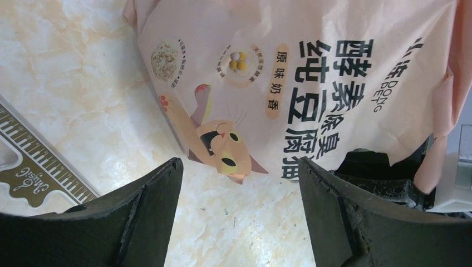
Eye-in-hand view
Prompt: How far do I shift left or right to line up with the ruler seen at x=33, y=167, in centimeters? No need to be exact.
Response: left 18 cm

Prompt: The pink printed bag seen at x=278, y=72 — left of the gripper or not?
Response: no

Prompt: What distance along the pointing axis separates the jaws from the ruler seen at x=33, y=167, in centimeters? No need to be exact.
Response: 3 cm

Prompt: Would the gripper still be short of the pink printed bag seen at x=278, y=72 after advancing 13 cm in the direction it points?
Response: no

